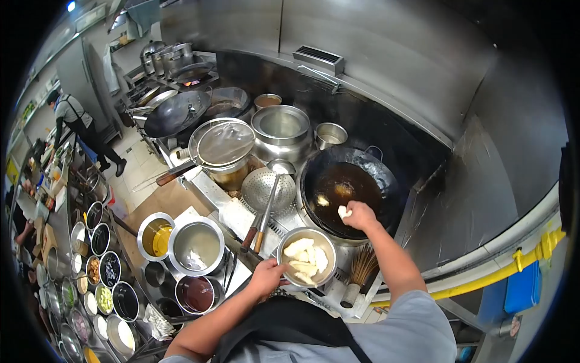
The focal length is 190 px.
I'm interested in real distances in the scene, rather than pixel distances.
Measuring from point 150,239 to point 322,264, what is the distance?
0.912 m

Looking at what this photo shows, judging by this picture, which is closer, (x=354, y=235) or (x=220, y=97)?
(x=354, y=235)

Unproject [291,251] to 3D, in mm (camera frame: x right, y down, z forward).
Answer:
(4, 169, 479)

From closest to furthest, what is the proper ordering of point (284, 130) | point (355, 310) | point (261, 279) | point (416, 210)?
point (261, 279) → point (355, 310) → point (416, 210) → point (284, 130)

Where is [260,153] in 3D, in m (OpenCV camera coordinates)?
(-0.155, -0.188, 0.960)

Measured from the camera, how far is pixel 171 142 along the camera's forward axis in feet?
2.737

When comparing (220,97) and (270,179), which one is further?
(220,97)

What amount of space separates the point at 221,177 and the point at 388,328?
0.770 meters

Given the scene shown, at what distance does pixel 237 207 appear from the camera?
735 mm

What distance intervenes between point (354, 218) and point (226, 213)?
1.605 ft

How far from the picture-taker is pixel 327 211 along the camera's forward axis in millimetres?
715

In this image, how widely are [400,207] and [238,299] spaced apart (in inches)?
30.67

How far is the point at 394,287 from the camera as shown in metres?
0.322

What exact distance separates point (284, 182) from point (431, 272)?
703 mm

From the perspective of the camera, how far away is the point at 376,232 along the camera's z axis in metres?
0.462

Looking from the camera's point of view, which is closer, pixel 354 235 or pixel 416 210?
pixel 354 235

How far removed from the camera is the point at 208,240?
886 mm

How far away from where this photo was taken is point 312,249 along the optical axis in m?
0.512

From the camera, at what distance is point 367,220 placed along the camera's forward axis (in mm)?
512

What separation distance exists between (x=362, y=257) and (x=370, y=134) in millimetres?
607

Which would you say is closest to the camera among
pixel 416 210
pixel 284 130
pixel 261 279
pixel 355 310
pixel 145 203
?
pixel 261 279

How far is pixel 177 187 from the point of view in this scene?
1.487m

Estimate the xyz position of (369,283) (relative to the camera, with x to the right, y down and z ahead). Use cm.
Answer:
(33.4, 40.0, 66.4)
